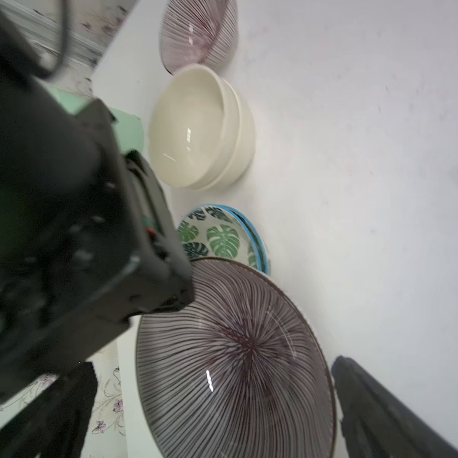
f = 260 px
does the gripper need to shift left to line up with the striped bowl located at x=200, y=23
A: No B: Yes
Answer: B
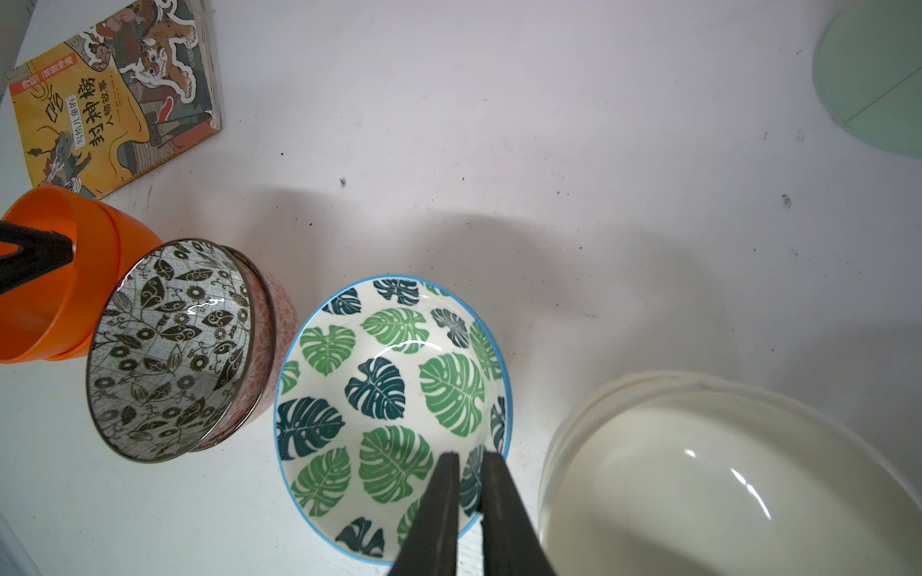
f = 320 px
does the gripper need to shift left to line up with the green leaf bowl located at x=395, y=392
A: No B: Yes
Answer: B
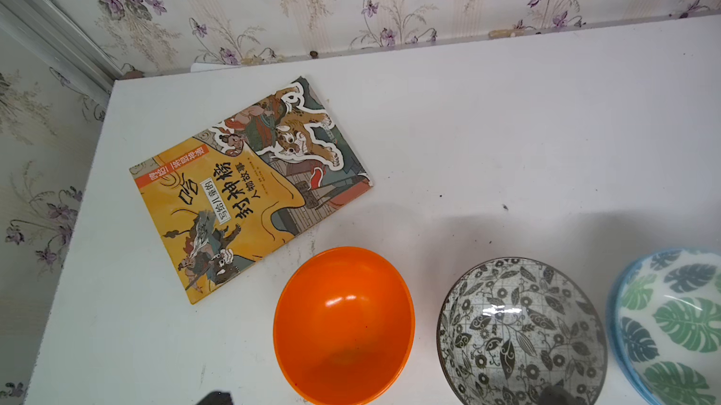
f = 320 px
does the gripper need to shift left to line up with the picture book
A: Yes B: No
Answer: A
